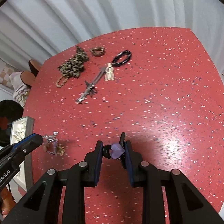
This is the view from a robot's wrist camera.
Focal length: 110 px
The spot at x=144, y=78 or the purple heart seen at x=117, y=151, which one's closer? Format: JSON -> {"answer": "purple heart seen at x=117, y=151"}
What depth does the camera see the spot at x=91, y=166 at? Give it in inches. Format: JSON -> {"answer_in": 3.0}
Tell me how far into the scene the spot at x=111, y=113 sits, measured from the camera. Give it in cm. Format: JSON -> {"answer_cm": 22.0}
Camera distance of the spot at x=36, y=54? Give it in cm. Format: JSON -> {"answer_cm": 62.8}
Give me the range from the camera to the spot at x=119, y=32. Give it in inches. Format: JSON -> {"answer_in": 12.9}
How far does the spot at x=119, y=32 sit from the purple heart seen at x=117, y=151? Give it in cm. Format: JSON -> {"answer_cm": 41.8}
